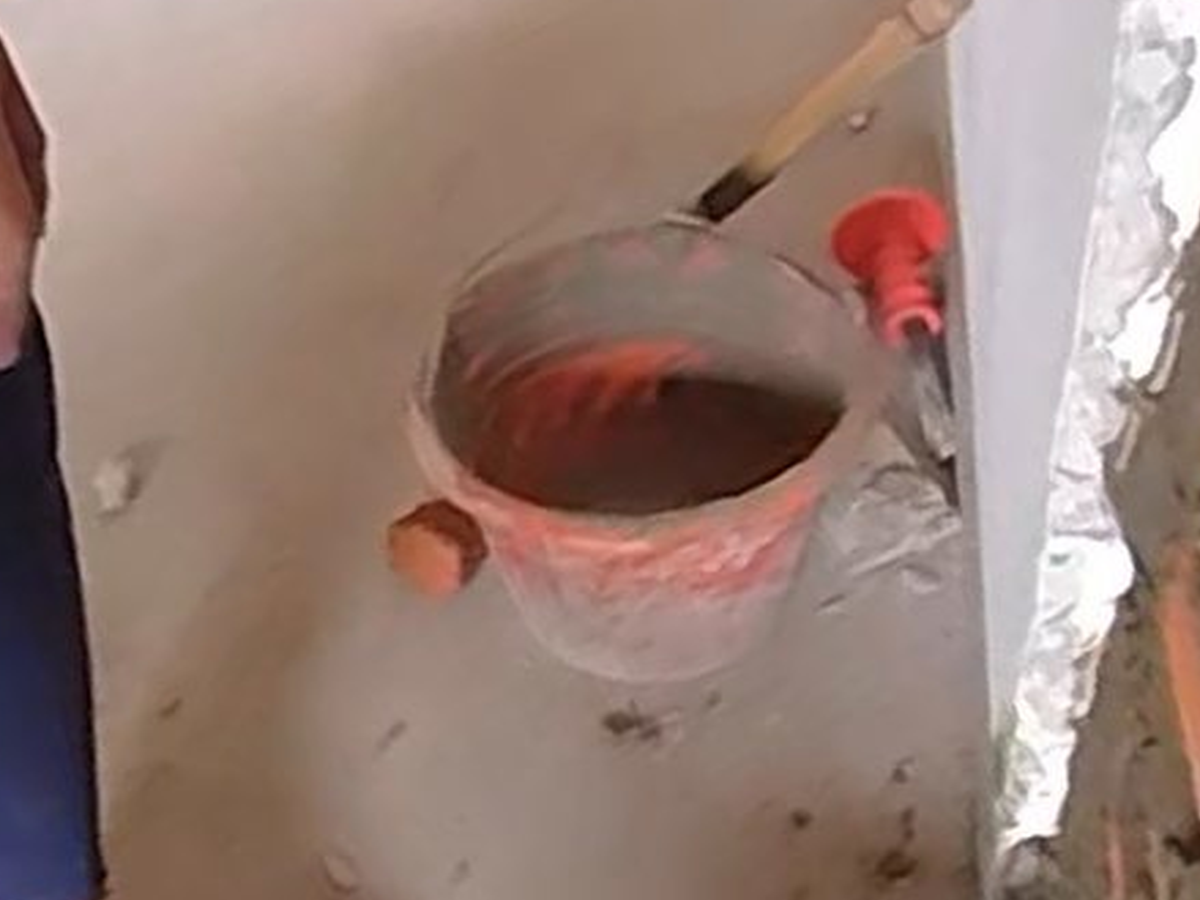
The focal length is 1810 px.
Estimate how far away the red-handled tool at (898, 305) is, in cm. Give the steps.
Opposite edges: (931, 193), (936, 410)
Actual size across the view: about 14.4 cm
Size in pixels = sqrt((936 - 931)^2 + (410 - 193)^2) = 217 px
Depth = focal length * actual size / size in pixels = 1810 * 14.4 / 217 = 120.1 cm
